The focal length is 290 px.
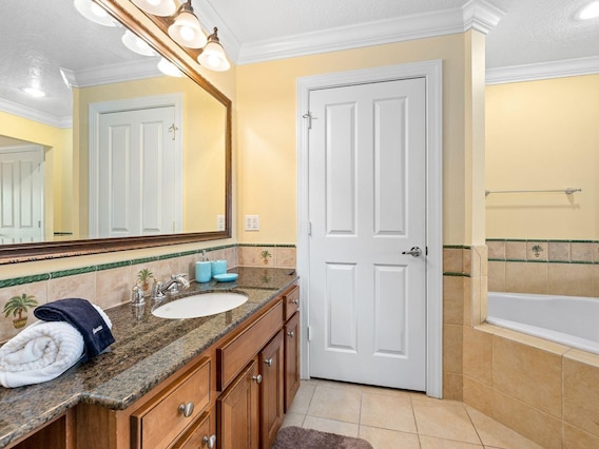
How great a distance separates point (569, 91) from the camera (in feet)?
7.58

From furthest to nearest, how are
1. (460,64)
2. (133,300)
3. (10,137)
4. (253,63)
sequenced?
(253,63), (460,64), (133,300), (10,137)

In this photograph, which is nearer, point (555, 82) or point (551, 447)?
point (551, 447)

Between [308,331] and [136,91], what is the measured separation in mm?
1744

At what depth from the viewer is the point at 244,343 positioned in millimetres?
1115

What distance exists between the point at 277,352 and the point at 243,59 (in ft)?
6.66

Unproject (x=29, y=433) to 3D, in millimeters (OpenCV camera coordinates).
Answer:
(-456, 354, 500)

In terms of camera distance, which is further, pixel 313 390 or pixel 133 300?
pixel 313 390

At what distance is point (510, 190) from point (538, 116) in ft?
2.07

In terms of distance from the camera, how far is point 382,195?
6.32 ft

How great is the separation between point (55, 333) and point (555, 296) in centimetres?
305

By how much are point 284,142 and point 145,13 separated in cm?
104

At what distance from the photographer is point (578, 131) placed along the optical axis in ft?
7.55

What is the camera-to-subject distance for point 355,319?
1992 mm

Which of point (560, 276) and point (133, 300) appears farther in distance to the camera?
point (560, 276)

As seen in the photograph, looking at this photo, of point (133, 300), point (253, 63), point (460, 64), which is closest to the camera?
point (133, 300)

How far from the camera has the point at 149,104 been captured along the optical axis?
1416 millimetres

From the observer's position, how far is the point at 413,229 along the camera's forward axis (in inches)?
73.7

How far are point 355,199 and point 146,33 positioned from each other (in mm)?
1435

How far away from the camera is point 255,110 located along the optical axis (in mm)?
2169

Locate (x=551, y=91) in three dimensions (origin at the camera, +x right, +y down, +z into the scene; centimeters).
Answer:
(205, -109, 235)

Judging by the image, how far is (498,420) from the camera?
1647 mm

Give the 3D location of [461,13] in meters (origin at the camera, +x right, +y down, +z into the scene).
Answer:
(0.99, -1.29, 1.76)
